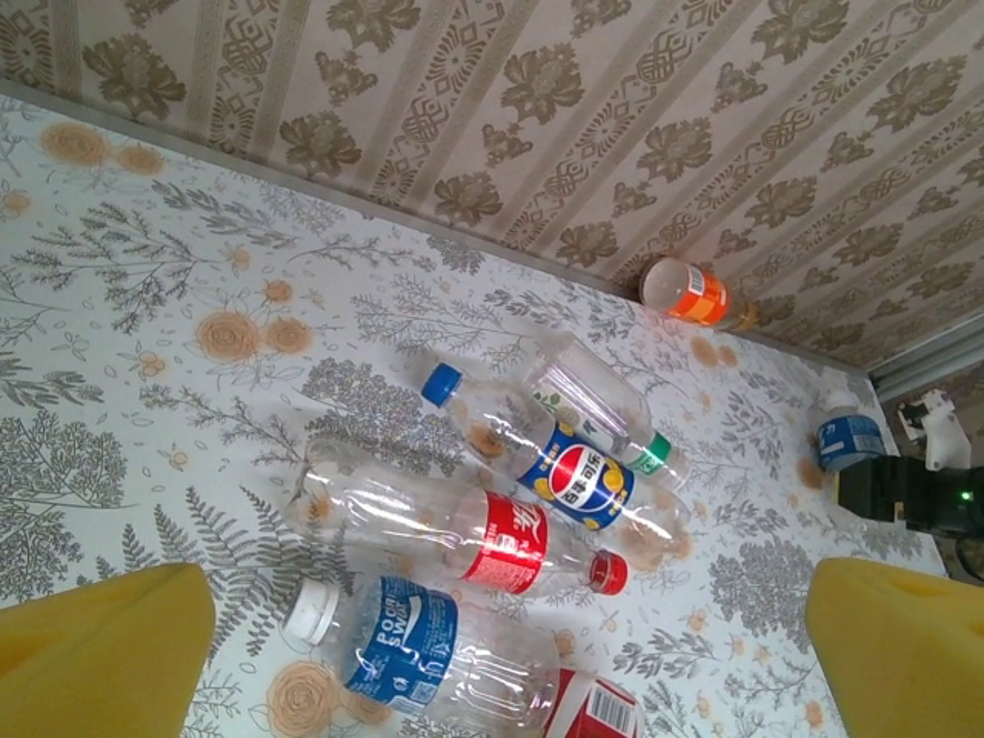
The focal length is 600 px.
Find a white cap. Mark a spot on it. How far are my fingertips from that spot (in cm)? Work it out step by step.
Where the fingertips would meet: at (508, 589), depth ≈ 9.4 cm
White cap: at (315, 600), depth ≈ 32.4 cm
Forward = object depth - fingertip depth = 32.4 - 9.4 = 23.0 cm
Right of the fingertips ≈ -10.0 cm
Down from the fingertips ≈ 9.1 cm
Distance = √(forward² + right² + down²) = √(23.0² + (-10.0)² + 9.1²) = 26.7 cm
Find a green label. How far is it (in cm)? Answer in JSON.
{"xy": [654, 457], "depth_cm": 50.1}
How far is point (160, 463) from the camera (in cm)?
35.9
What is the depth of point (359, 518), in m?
0.389
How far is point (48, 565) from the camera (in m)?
0.312
